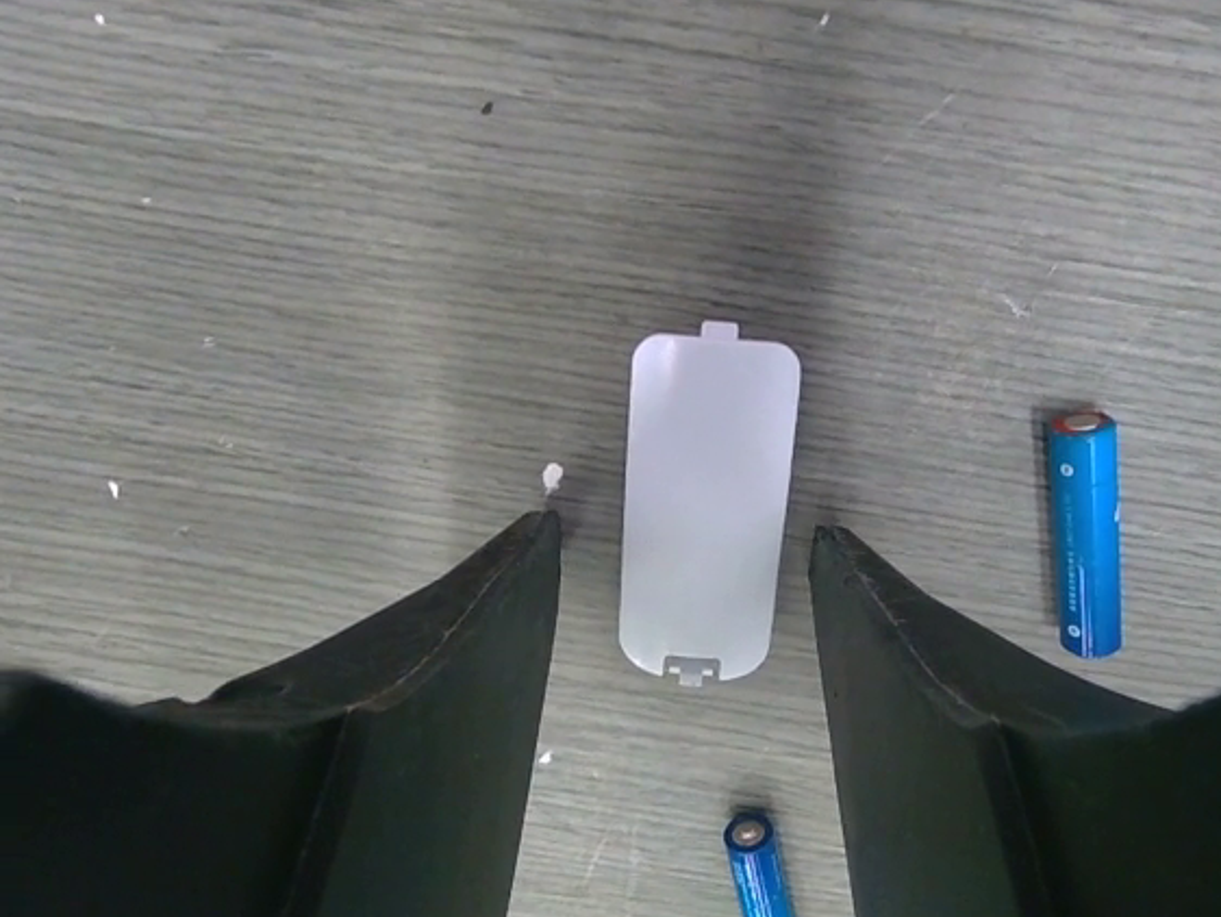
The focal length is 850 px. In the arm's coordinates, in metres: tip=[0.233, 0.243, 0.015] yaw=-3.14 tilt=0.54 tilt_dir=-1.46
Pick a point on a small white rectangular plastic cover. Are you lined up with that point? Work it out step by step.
Small white rectangular plastic cover: pixel (711, 413)
Spot straight below the gripper: (682, 543)
Gap right in the picture ≈ 0.004 m
Gap up in the picture ≈ 0.025 m
Picture right, in the arm's axes = (cos(yaw), sin(yaw)) = (cos(-3.14), sin(-3.14)) = (-1.000, -0.002)
Picture up, in the arm's axes = (-sin(yaw), cos(yaw)) = (0.002, -1.000)
Move = gap right × picture right + gap up × picture up = 0.004 × (-1.000, -0.002) + 0.025 × (0.002, -1.000) = (-0.004, -0.025) m
Target = tip + move = (0.233, 0.243) + (-0.004, -0.025) = (0.229, 0.218) m
Distance to move = √((-0.004)² + (-0.025)²) = 0.025 m
Lined up (within 0.02 m)? 0.025 ≥ 0.02, so no
